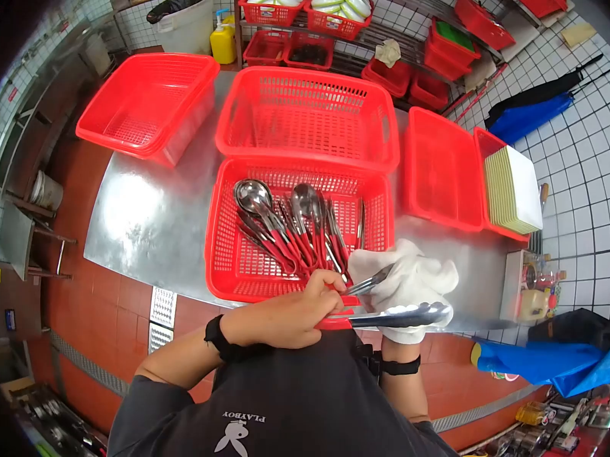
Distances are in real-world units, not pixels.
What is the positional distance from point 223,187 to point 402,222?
1.806ft

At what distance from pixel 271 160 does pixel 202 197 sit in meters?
0.24

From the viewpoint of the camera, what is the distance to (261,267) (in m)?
0.61

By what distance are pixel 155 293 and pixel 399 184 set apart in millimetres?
1535

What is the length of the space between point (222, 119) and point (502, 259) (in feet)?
3.74

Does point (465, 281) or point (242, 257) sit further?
point (465, 281)

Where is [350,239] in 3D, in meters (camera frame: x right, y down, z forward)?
(0.127, 0.030, 0.651)

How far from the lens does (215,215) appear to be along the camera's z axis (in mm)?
502

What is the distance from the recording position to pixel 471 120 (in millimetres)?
1349

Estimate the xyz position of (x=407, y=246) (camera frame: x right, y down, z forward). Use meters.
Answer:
(0.155, 0.026, 0.332)

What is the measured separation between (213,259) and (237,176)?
11.05 inches

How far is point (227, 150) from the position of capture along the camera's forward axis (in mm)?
504

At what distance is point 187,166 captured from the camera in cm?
65.2

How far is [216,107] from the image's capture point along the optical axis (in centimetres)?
65.8

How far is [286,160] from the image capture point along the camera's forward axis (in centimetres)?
56.1

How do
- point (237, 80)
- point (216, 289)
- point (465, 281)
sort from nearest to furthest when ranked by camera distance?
point (216, 289)
point (237, 80)
point (465, 281)

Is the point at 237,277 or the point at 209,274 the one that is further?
the point at 237,277

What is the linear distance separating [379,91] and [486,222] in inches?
21.97

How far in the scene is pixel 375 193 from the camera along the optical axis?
60.8 cm

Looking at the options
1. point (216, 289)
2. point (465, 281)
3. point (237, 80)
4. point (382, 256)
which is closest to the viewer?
point (382, 256)

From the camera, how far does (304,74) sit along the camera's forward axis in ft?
1.95

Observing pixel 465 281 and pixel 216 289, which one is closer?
pixel 216 289

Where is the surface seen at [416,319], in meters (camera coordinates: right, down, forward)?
(0.123, 0.103, 0.226)
